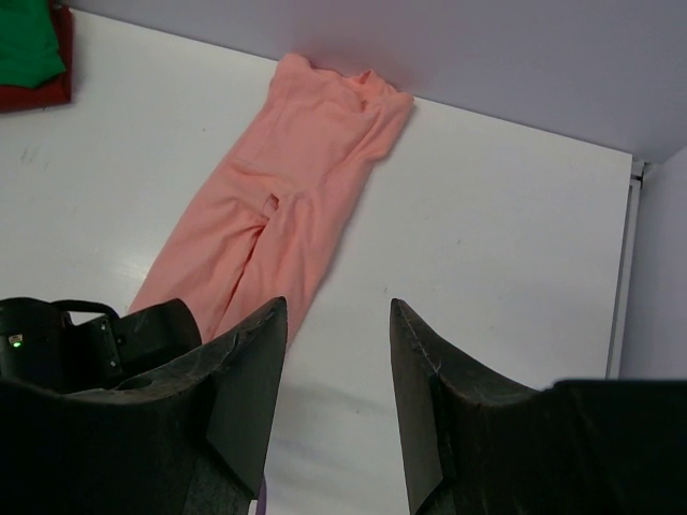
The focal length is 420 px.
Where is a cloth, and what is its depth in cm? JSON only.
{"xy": [253, 240], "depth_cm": 54.7}
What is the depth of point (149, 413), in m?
0.052
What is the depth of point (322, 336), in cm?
52.5
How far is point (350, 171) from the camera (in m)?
0.574
